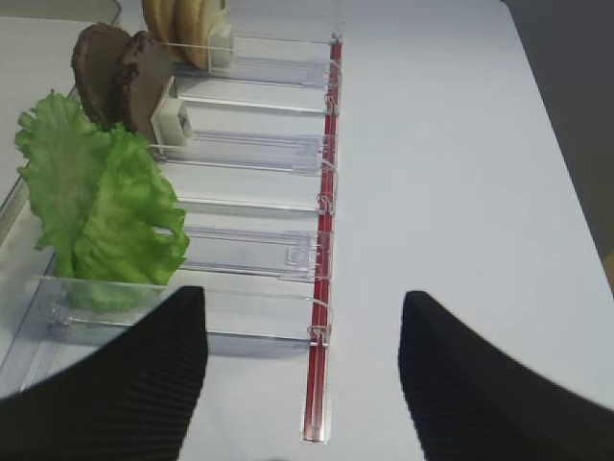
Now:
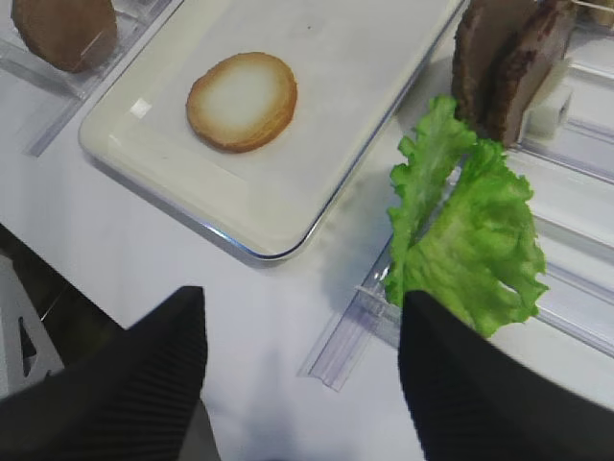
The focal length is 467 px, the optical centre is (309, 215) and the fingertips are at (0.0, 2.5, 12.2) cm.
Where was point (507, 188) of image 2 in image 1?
[130, 145]
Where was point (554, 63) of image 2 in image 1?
[165, 85]
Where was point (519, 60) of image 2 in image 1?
[125, 71]
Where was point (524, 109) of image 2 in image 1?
[149, 116]
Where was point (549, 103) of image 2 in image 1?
[167, 111]
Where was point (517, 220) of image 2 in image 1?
[144, 166]
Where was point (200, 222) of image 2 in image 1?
out of view
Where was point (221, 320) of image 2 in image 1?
out of view
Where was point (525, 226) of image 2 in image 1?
[150, 167]
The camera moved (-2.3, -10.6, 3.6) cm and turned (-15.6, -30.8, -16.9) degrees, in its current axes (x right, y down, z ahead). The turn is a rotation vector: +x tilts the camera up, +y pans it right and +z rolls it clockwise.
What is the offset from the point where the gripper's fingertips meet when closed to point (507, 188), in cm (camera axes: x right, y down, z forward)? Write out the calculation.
Match in image 1: (130, 145)
Lens distortion: small
Without the rotation = (130, 145) rotated by (15.6, 30.8, 16.9) degrees = (433, -4)
Parallax in y = -4 − 188 = -192 px
Pixels from centre = -4 − 215 = -219 px
Depth = (focal length × move down − pixels from centre × move ahead) / parallax = (467 × (-10.6) − (-219) × 3.6) / (-192) = (-4950.2 − (-788.4)) / (-192) = -4161.8 / (-192) = 21.7 cm
Right of the camera = (x − centre x) × depth / focal length = (507 − 309) × 21.7 / 467 = 9.2 cm
Down from the camera = (y − centre y) × depth / focal length = (188 − 215) × 21.7 / 467 = -1.3 cm
From the fingertips = (right, down, depth) − fingertips = (9.2, -1.3, 21.7) − (0.0, 2.5, 12.2) = (9.2, -3.8, 9.5) cm
Between the fingers? no
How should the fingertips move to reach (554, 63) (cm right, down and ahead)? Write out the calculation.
Match in image 1: (165, 85)
Lens distortion: small
Without the rotation = (165, 85) rotated by (15.6, 30.8, 16.9) degrees = (491, -72)
Parallax in y = -72 − 63 = -135 px
Pixels from centre = -72 − 215 = -287 px
Depth = (focal length × move down − pixels from centre × move ahead) / parallax = (467 × (-10.6) − (-287) × 3.6) / (-135) = (-4950.2 − (-1033.2)) / (-135) = -3917 / (-135) = 29.0 cm
Right of the camera ≈ 15.1 cm
Down from the camera ≈ -9.3 cm
From the fingertips = (right, down, depth) − fingertips = (15.1, -9.3, 29.0) − (0.0, 2.5, 12.2) = (15.1, -11.8, 16.8) cm
Between the fingers? no
